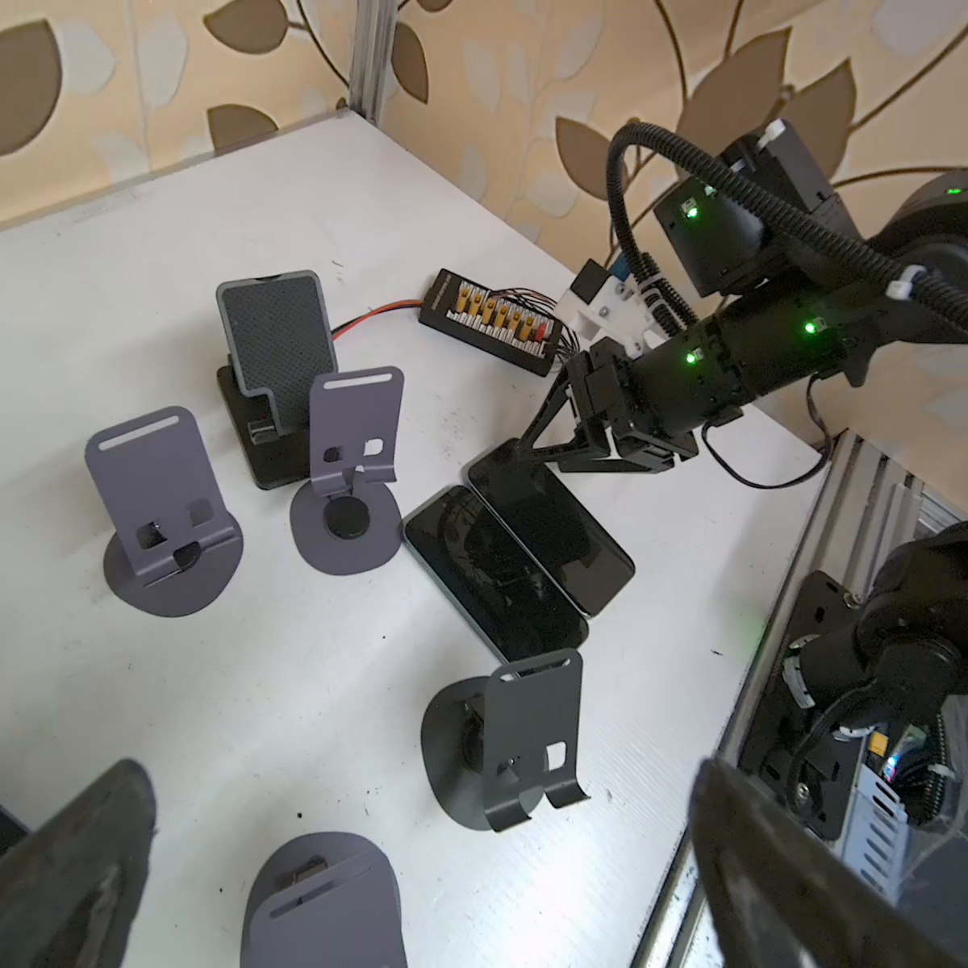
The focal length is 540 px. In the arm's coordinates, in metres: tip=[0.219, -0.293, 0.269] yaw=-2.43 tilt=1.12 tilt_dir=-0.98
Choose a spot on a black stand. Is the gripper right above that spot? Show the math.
Black stand: pixel (498, 728)
Spot straight below the gripper: (336, 856)
Error right in the picture ≈ 0.077 m
Error up in the picture ≈ 0.052 m
Picture right, in the arm's axes = (cos(yaw), sin(yaw)) = (cos(-2.43), sin(-2.43)) = (-0.757, -0.653)
Picture up, in the arm's axes = (-sin(yaw), cos(yaw)) = (0.653, -0.757)
Move = error right × picture right + error up × picture up = 0.077 × (-0.757, -0.653) + 0.052 × (0.653, -0.757) = (-0.024, -0.090) m
New position = tip + move = (0.219, -0.293) + (-0.024, -0.090) = (0.195, -0.383) m
Distance to move = √((-0.024)² + (-0.090)²) = 0.093 m
Lined up (within 0.02 m)? 0.093 ≥ 0.02, so no
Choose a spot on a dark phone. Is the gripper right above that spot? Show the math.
Dark phone: pixel (557, 529)
Spot straight below the gripper: (336, 856)
Error right in the picture ≈ 0.168 m
Error up in the picture ≈ 0.217 m
Picture right, in the arm's axes = (cos(yaw), sin(yaw)) = (cos(-2.43), sin(-2.43)) = (-0.757, -0.653)
Picture up, in the arm's axes = (-sin(yaw), cos(yaw)) = (0.653, -0.757)
Move = error right × picture right + error up × picture up = 0.168 × (-0.757, -0.653) + 0.217 × (0.653, -0.757) = (0.015, -0.274) m
New position = tip + move = (0.219, -0.293) + (0.015, -0.274) = (0.234, -0.567) m
Distance to move = √(0.015² + (-0.274)²) = 0.274 m
Lined up (within 0.02 m)? 0.274 ≥ 0.02, so no
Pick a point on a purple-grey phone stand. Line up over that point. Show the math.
Purple-grey phone stand: pixel (176, 546)
Spot straight below the gripper: (336, 856)
Error right in the picture ≈ -0.104 m
Error up in the picture ≈ 0.145 m
Picture right, in the arm's axes = (cos(yaw), sin(yaw)) = (cos(-2.43), sin(-2.43)) = (-0.757, -0.653)
Picture up, in the arm's axes = (-sin(yaw), cos(yaw)) = (0.653, -0.757)
Move = error right × picture right + error up × picture up = -0.104 × (-0.757, -0.653) + 0.145 × (0.653, -0.757) = (0.173, -0.042) m
New position = tip + move = (0.219, -0.293) + (0.173, -0.042) = (0.392, -0.335) m
Distance to move = √(0.173² + (-0.042)²) = 0.178 m
Lined up to begin with (within 0.02 m)? 0.178 ≥ 0.02, so no
